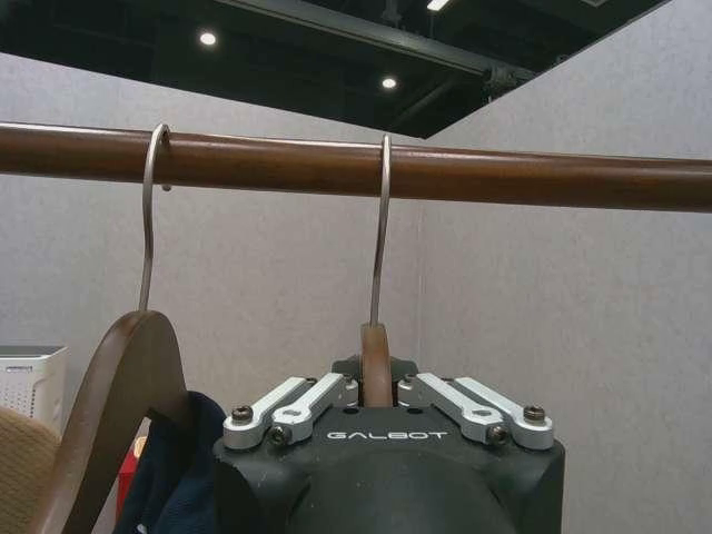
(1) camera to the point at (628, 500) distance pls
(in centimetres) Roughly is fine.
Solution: 122
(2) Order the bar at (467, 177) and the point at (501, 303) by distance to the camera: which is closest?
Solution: bar at (467, 177)
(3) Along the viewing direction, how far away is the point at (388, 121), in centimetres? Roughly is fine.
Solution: 589
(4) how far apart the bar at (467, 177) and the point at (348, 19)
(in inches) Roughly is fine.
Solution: 159
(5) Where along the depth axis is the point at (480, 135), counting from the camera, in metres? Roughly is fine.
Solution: 1.92
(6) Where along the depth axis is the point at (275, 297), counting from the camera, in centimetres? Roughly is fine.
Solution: 210
